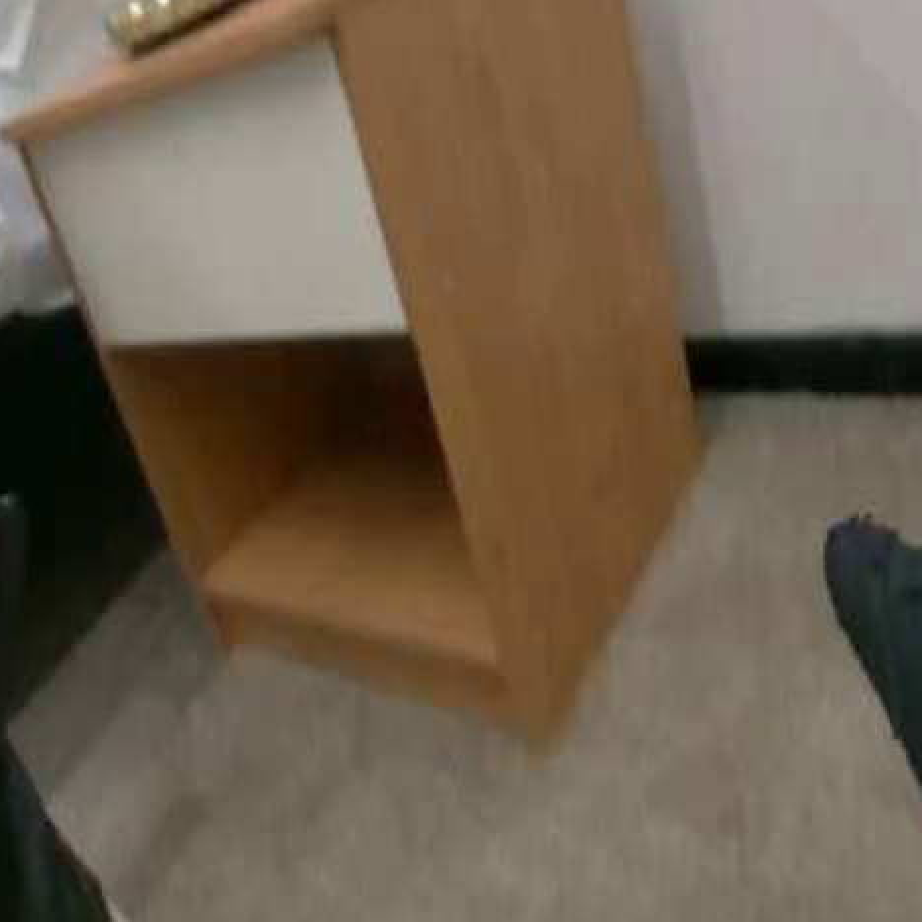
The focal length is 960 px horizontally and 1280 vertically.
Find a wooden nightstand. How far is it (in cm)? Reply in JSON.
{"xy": [361, 231], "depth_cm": 61.1}
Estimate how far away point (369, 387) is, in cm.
113.5
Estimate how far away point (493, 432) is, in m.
0.684
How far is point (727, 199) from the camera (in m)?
0.869
